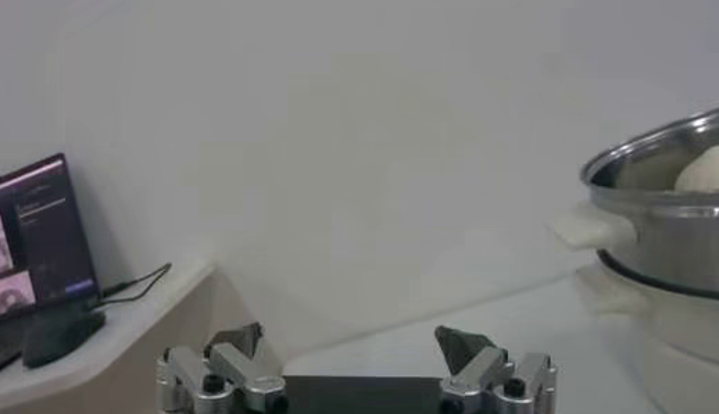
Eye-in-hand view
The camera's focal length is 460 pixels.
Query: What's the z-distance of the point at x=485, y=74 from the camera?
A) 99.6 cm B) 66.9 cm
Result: B
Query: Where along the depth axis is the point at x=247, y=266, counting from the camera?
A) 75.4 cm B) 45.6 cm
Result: A
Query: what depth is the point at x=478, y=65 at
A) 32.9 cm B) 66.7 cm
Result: B
